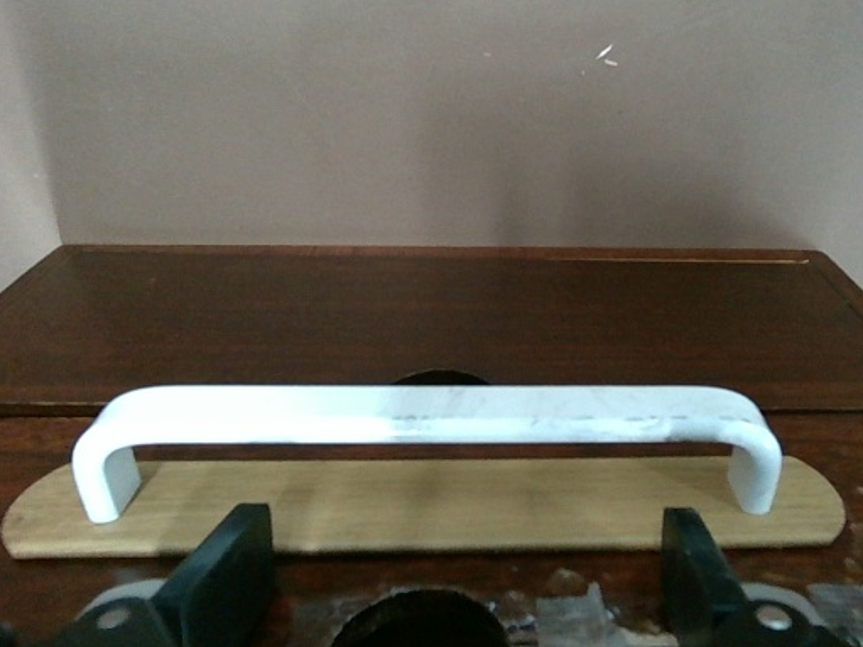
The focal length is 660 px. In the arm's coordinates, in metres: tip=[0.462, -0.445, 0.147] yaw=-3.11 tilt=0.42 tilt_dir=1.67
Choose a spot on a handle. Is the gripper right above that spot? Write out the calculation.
Handle: pixel (421, 414)
Going straight down, the gripper lands at: (469, 542)
Offset right in the image ≈ -0.009 m
Offset up in the image ≈ 0.039 m
Image right, in the arm's axes = (cos(yaw), sin(yaw)) = (cos(-3.11), sin(-3.11)) = (-1.000, -0.032)
Image up, in the arm's axes = (-sin(yaw), cos(yaw)) = (0.032, -1.000)
Move = offset right · image right + offset up · image up = -0.009 · (-1.000, -0.032) + 0.039 · (0.032, -1.000) = (0.010, -0.039) m
Target = tip + move = (0.462, -0.445) + (0.010, -0.039) = (0.472, -0.484) m
Length of the move = √(0.010² + (-0.039)²) = 0.040 m
Lined up (within 0.02 m)? 0.040 ≥ 0.02, so no
